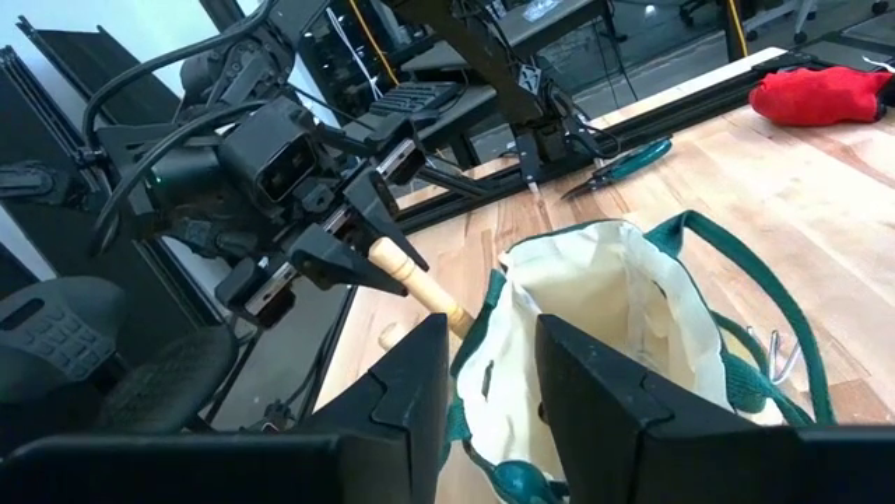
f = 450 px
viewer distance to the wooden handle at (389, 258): 285 mm
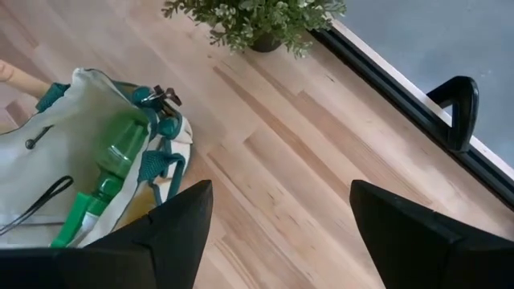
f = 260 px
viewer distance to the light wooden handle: 234 mm
